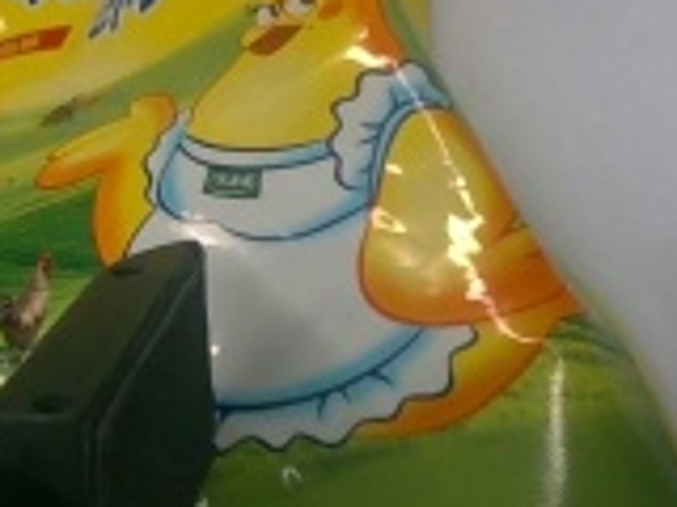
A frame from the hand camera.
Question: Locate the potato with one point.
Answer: not visible

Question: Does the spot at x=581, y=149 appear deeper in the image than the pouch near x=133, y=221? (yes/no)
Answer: yes

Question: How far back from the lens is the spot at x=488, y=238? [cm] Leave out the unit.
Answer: 10.9

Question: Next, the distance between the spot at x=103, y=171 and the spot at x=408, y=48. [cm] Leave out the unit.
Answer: 4.4

